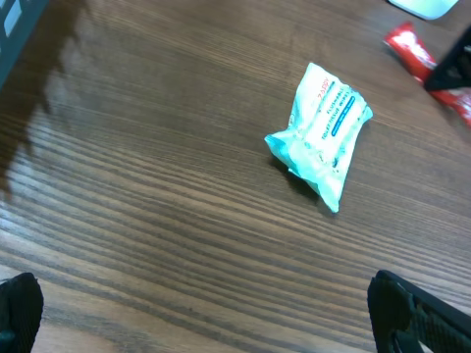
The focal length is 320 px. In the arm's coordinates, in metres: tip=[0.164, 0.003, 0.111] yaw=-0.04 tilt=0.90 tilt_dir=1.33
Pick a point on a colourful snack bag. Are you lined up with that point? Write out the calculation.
Colourful snack bag: at (314, 146)
Where the gripper would land if it went straight down: (155, 305)
Offset right in the image ≈ 0.115 m
Offset up in the image ≈ 0.121 m
Image right, in the arm's axes = (cos(yaw), sin(yaw)) = (cos(-0.04), sin(-0.04)) = (0.999, -0.040)
Image up, in the arm's axes = (-sin(yaw), cos(yaw)) = (0.040, 0.999)
Move = offset right × image right + offset up × image up = 0.115 × (0.999, -0.040) + 0.121 × (0.040, 0.999) = (0.120, 0.116) m
Target = tip + move = (0.164, 0.003) + (0.120, 0.116) = (0.284, 0.119) m
Length of the move = √(0.120² + 0.116²) = 0.167 m
Lined up (within 0.02 m)? 0.167 ≥ 0.02, so no
